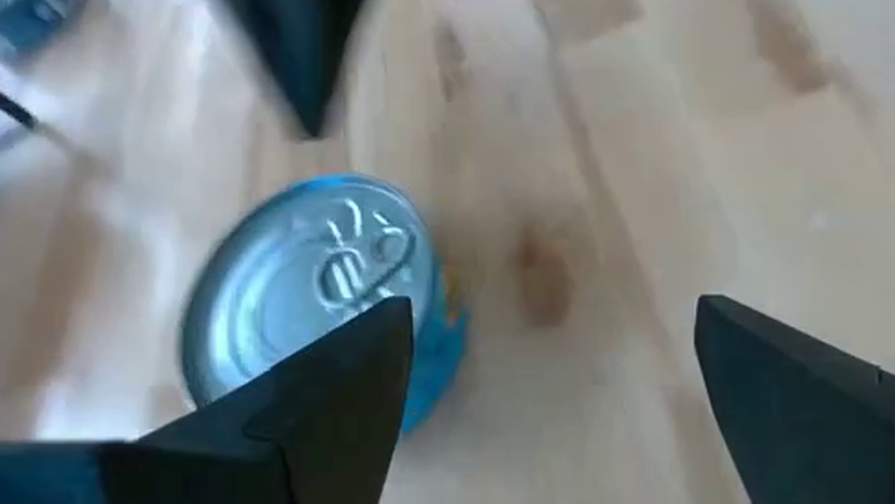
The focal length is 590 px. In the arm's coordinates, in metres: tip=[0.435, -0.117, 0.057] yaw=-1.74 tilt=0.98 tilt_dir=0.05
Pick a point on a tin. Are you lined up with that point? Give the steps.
Tin: pixel (324, 300)
Going straight down, the gripper lands at: (620, 423)
Offset right in the image ≈ -0.077 m
Offset up in the image ≈ 0.033 m
Image right, in the arm's axes = (cos(yaw), sin(yaw)) = (cos(-1.74), sin(-1.74)) = (-0.168, -0.986)
Image up, in the arm's axes = (-sin(yaw), cos(yaw)) = (0.986, -0.168)
Move = offset right × image right + offset up × image up = -0.077 × (-0.168, -0.986) + 0.033 × (0.986, -0.168) = (0.045, 0.070) m
New position = tip + move = (0.435, -0.117) + (0.045, 0.070) = (0.480, -0.047) m
Distance to move = √(0.045² + 0.070²) = 0.083 m
Lined up (within 0.02 m)? 0.083 ≥ 0.02, so no
